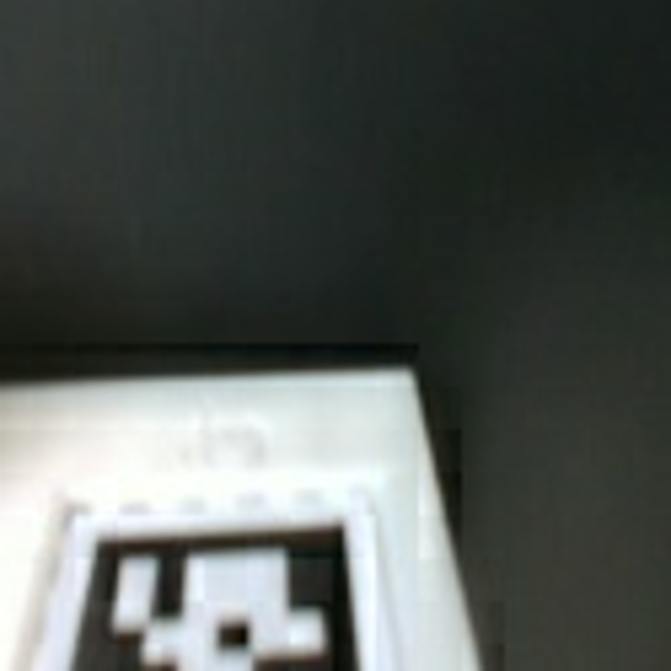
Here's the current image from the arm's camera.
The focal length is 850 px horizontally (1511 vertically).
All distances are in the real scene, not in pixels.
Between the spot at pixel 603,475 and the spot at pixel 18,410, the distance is 6.5 cm.
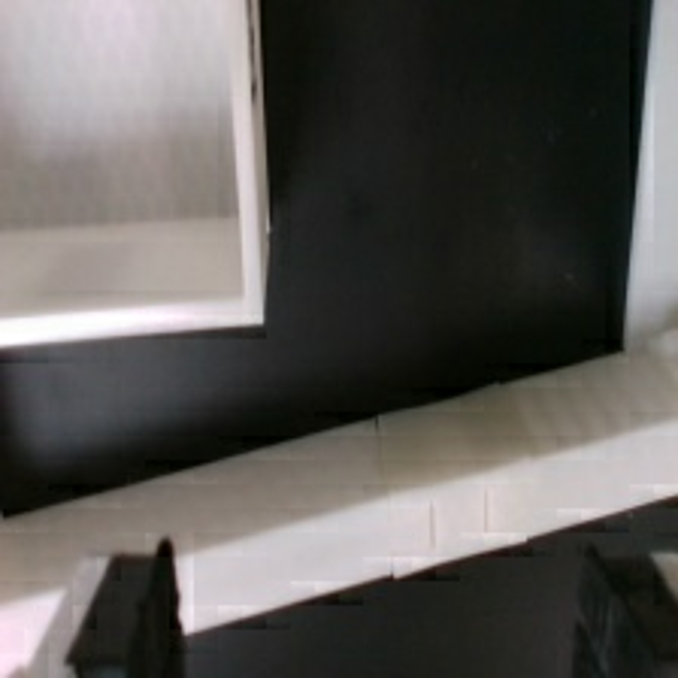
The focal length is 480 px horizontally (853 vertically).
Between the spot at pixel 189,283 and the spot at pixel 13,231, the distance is 7.4 cm.
